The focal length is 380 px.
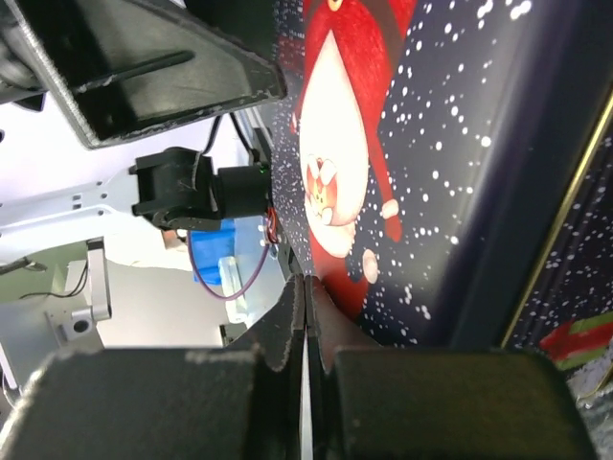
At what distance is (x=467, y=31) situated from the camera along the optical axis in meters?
0.063

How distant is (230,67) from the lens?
0.461 feet

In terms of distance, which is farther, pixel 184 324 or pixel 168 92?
pixel 184 324

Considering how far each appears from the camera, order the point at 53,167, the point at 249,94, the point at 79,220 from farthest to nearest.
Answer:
the point at 53,167 > the point at 79,220 > the point at 249,94

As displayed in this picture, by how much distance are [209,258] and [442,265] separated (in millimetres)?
921

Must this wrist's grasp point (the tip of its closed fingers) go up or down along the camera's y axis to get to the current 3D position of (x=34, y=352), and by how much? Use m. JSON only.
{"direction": "down", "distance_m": 0.174}

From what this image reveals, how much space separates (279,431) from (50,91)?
0.156m

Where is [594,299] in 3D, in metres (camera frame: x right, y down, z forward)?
(0.065, 0.015, 0.085)

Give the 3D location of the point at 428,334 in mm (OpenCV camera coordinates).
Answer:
(26, 22, 82)

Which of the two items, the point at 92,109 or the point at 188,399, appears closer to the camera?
the point at 188,399

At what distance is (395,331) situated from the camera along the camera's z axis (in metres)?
0.094

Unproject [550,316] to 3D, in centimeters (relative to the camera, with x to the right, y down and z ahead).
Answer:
(5.4, 1.9, 8.3)

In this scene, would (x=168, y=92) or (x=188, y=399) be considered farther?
(x=168, y=92)

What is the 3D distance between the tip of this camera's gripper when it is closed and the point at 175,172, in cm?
30.1

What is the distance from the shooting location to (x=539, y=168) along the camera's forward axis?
2.48 inches

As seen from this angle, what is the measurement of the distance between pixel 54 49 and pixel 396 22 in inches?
5.05

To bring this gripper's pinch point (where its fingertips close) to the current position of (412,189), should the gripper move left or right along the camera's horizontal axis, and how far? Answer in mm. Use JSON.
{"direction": "right", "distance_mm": 24}

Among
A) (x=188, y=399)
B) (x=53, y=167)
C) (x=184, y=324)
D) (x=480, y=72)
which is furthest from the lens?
(x=184, y=324)

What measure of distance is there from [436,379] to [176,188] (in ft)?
1.304

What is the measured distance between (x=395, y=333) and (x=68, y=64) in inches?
6.00

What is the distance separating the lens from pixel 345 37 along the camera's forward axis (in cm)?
10.4

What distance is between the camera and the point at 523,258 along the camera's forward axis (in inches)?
2.84

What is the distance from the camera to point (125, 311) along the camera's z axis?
2058mm

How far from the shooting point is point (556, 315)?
8.4 centimetres

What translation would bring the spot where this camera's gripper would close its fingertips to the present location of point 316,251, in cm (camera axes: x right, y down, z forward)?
(0.4, -1.3, -0.6)

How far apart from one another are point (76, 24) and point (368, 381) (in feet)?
0.567

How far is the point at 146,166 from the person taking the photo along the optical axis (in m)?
0.405
